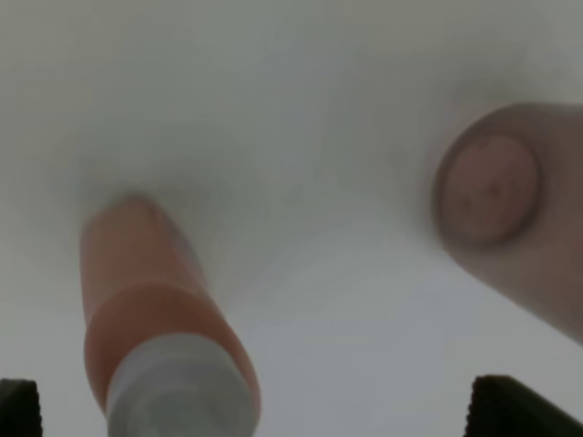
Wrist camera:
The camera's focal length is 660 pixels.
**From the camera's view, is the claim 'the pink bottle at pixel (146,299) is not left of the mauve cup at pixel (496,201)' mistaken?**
Yes.

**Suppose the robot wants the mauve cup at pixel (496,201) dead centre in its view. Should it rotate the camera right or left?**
Right.

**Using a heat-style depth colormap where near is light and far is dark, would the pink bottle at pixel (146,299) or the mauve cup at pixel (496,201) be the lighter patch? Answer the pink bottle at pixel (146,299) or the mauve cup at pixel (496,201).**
The pink bottle.

